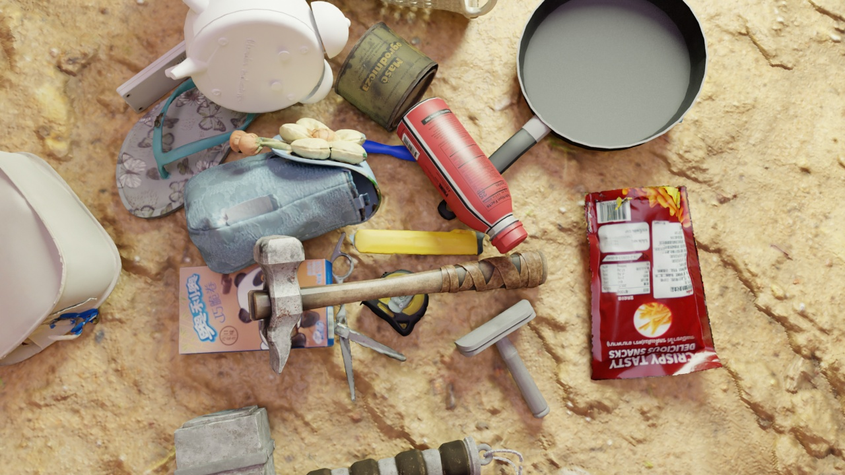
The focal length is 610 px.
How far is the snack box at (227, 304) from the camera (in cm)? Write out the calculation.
Edges: (179, 318), (333, 309)
Real size across the line of sight ≈ 15.6 cm
Size in pixels = √((333 - 179)² + (318 - 309)²) = 154 px
Distance from the camera = focal length × real size / size in pixels = 610 × 15.6 / 154 = 61.8 cm
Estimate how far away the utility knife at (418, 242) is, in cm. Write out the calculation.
Edges: (352, 242), (482, 242)
Real size across the line of sight ≈ 14.0 cm
Size in pixels = 482 - 352 = 130 px
Distance from the camera = focal length × real size / size in pixels = 610 × 14.0 / 130 = 65.7 cm
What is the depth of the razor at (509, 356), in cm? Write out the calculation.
Edges: (489, 320), (547, 414)
Real size across the line of sight ≈ 11.7 cm
Size in pixels = √((547 - 489)² + (414 - 320)²) = 110 px
Distance from the camera = focal length × real size / size in pixels = 610 × 11.7 / 110 = 64.9 cm
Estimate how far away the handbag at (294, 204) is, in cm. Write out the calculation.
Edges: (188, 233), (368, 164)
Real size across the line of sight ≈ 19.0 cm
Size in pixels = √((368 - 188)² + (233 - 164)²) = 193 px
Distance from the camera = focal length × real size / size in pixels = 610 × 19.0 / 193 = 60.1 cm
